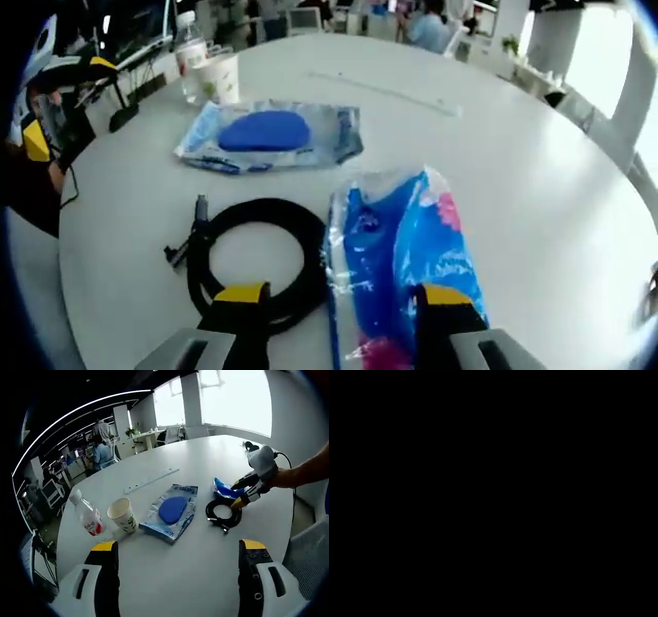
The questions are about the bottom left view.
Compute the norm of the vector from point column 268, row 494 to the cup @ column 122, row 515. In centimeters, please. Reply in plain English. That's roughly 51.5 centimeters.
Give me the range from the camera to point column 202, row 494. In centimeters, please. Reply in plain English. Point column 202, row 494 sits about 37.6 centimeters away.
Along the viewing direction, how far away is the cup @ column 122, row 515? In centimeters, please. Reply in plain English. 22.7 centimeters or so.
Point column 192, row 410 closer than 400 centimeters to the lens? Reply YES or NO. YES
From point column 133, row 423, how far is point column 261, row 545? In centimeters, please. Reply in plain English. About 710.8 centimeters apart.
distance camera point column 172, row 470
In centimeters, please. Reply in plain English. Its depth is about 55.0 centimeters.
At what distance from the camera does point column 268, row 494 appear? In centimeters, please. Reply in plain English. Approximately 32.4 centimeters.
